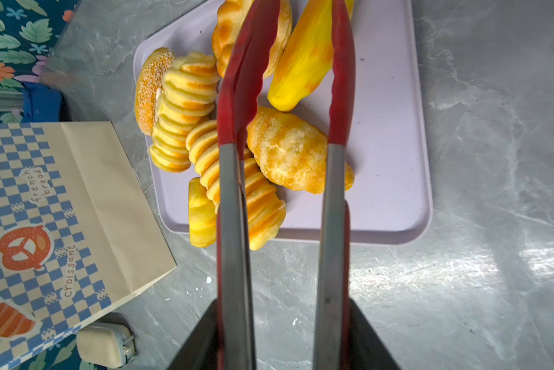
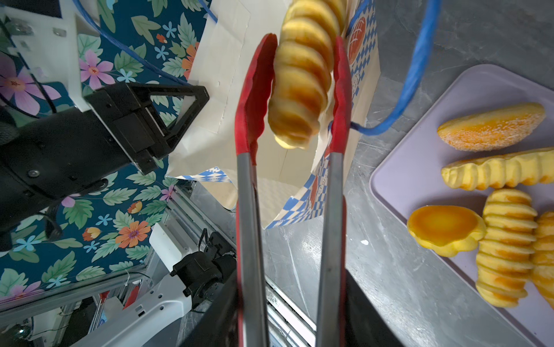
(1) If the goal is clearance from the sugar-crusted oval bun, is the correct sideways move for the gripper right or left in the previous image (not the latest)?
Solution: Right
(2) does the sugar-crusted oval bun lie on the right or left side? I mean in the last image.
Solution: Right
